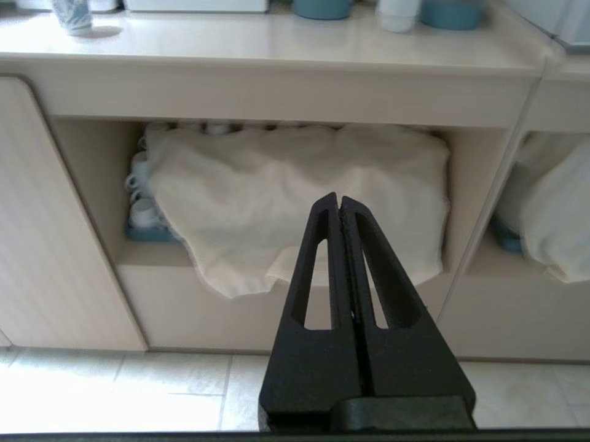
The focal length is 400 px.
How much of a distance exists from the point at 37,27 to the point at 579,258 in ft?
3.986

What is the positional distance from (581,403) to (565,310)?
0.325 m

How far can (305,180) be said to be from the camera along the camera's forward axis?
0.886 metres

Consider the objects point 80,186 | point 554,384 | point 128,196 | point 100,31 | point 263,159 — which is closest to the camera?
point 100,31

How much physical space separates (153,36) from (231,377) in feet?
2.941

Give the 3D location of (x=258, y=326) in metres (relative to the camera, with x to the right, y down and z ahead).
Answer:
(-0.099, 0.288, 1.092)

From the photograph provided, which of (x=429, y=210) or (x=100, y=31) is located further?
(x=429, y=210)

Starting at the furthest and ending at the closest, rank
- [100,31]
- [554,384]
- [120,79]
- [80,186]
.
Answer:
1. [554,384]
2. [80,186]
3. [100,31]
4. [120,79]

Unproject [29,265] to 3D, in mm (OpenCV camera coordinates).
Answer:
(-614, 103, 935)

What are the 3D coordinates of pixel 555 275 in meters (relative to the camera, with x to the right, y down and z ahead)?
(0.619, 0.130, 0.929)

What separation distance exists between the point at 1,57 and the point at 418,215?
32.52 inches

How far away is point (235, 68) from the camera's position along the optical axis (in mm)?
619

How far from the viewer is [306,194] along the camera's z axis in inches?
35.15

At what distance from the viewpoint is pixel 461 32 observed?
733mm

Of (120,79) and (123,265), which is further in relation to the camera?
(123,265)

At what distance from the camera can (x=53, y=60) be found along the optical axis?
0.624 meters

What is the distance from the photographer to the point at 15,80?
0.640 metres

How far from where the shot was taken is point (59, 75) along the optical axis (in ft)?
2.106

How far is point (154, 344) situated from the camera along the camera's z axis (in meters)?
1.172

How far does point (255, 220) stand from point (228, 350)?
18.25 inches

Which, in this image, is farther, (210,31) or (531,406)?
(531,406)

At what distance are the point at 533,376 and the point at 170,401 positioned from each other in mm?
1050

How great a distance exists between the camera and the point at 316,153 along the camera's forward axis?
0.937 meters
